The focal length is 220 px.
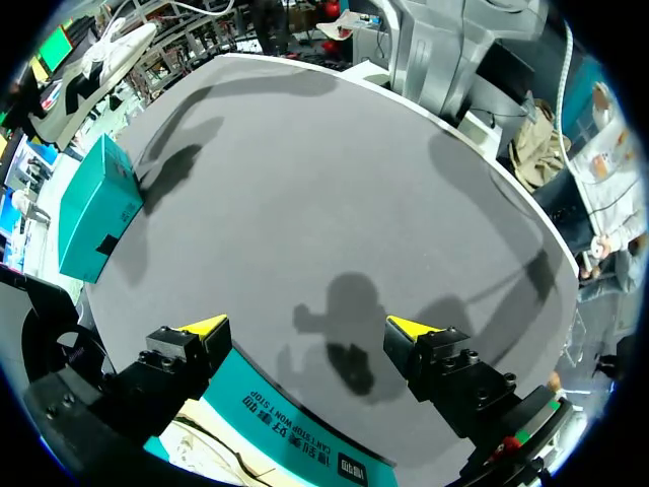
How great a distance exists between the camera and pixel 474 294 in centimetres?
28.1

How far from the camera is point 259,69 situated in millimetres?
535

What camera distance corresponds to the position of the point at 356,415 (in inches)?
9.56

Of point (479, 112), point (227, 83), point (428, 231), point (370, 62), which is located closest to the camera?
point (428, 231)

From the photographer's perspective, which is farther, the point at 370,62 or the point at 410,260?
the point at 370,62

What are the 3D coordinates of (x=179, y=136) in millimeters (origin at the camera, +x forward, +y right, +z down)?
(455, -386, -298)

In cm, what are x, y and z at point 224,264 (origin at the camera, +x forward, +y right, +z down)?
(33.2, -15.5, 3.5)

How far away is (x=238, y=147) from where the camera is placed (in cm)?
41.0

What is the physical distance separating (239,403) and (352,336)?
178 millimetres

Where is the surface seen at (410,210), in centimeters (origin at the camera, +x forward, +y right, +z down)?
(33.5, 15.4, -5.4)

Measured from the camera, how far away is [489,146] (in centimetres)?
62.9

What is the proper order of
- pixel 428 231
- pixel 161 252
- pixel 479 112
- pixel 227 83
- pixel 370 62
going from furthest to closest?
pixel 370 62 > pixel 479 112 > pixel 227 83 > pixel 161 252 > pixel 428 231

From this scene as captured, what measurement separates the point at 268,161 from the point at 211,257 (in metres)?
0.208

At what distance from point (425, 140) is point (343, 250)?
1.003ft

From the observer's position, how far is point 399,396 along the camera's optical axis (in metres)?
0.247

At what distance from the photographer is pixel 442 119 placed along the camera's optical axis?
2.184 ft

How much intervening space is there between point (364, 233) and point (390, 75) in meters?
0.800

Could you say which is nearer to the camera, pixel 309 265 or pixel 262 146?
pixel 309 265

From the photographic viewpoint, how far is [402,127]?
0.396 meters

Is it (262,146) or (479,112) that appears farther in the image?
(479,112)

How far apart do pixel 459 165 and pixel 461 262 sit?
21.0 cm

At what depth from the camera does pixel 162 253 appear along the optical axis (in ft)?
1.144

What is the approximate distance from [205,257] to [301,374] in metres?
0.250
